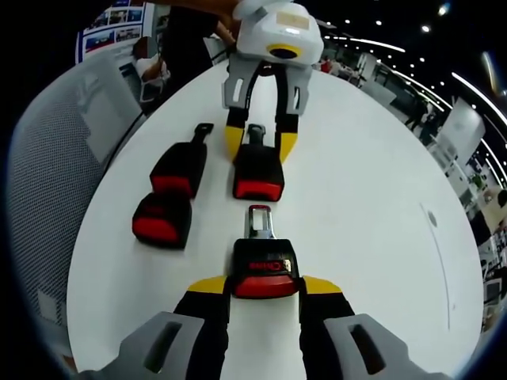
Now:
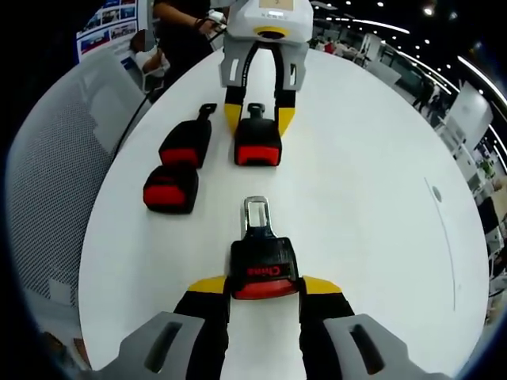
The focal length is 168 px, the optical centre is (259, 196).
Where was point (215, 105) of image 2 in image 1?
[211, 126]
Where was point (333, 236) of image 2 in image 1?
[332, 274]
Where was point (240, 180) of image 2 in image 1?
[237, 213]
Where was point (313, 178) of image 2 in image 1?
[313, 212]
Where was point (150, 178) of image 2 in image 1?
[139, 207]
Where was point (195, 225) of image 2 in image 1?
[188, 261]
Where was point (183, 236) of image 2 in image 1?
[175, 272]
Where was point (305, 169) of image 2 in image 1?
[305, 202]
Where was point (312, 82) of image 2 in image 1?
[312, 104]
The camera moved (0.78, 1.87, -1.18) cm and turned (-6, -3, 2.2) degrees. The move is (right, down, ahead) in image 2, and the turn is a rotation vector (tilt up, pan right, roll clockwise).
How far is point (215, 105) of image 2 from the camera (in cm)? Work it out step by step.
Same point in image 1: (211, 126)
Lens distortion: too large to triangulate
Depth ≈ 26.4 cm
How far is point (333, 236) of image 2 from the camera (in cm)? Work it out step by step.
Same point in image 1: (332, 274)
Lens distortion: too large to triangulate
Depth ≈ 16.2 cm
